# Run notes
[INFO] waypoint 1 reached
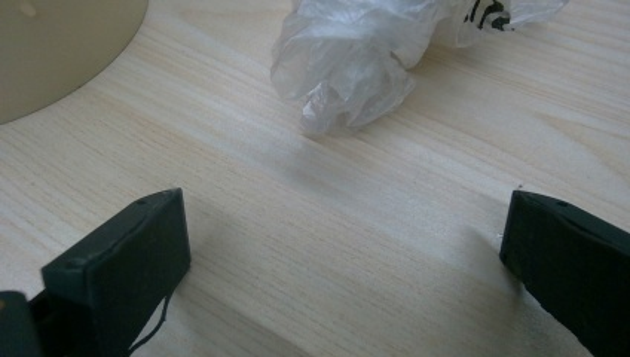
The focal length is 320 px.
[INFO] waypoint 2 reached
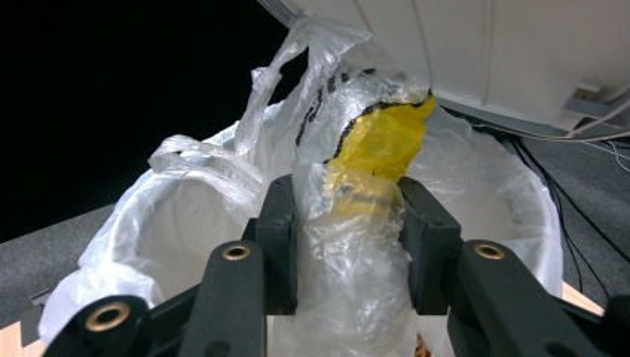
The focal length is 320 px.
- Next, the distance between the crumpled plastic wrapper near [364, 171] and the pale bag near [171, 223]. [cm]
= 13.9
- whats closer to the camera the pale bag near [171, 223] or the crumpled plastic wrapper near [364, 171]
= crumpled plastic wrapper
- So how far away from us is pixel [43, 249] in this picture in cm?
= 116.4
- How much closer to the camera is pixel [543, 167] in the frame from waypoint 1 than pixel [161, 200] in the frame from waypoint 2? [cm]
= 6.5
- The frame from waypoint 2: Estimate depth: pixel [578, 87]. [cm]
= 12.4
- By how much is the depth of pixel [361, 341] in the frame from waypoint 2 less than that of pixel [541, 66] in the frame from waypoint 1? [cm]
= 5.3
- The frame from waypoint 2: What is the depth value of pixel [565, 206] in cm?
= 132.5
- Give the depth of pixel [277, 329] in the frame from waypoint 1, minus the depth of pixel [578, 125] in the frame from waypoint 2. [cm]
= -4.7
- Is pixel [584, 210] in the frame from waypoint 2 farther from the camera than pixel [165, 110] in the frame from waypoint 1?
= yes
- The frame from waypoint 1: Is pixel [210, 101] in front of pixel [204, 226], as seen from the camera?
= no
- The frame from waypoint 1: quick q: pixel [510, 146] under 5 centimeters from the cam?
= no
